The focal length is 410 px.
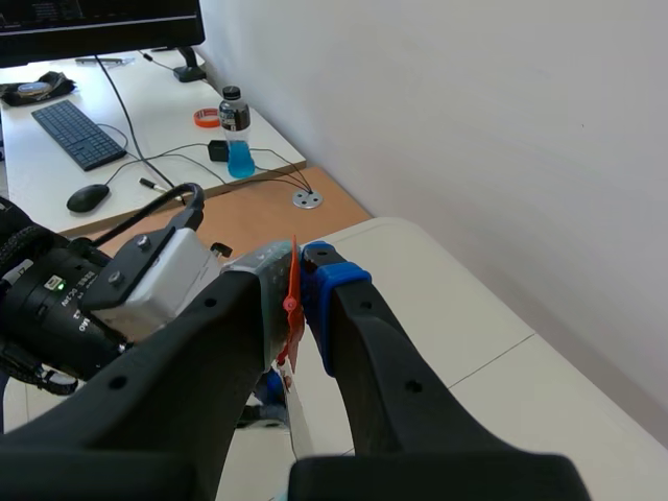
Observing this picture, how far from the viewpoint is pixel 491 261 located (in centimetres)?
72.6

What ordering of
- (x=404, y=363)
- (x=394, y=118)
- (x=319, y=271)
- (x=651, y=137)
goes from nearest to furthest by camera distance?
1. (x=404, y=363)
2. (x=319, y=271)
3. (x=651, y=137)
4. (x=394, y=118)

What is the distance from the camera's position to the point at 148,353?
71mm

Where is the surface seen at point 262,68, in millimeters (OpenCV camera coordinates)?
(-232, -540, 1221)

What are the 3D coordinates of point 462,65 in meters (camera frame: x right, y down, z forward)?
(0.191, -0.285, 0.632)

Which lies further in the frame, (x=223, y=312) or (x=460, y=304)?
(x=460, y=304)

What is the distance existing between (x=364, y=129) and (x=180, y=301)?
79.4 centimetres

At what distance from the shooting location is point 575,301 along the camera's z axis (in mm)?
608

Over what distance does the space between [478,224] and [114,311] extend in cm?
65.4

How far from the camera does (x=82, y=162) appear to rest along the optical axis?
104.4cm

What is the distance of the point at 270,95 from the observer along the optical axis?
1236 mm

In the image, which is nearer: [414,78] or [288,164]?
[414,78]

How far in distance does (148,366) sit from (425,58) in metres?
0.731

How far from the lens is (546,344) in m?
0.490

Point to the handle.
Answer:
(293, 307)

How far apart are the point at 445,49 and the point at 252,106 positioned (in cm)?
88.2

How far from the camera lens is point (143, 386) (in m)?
0.063

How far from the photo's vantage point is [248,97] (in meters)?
1.371
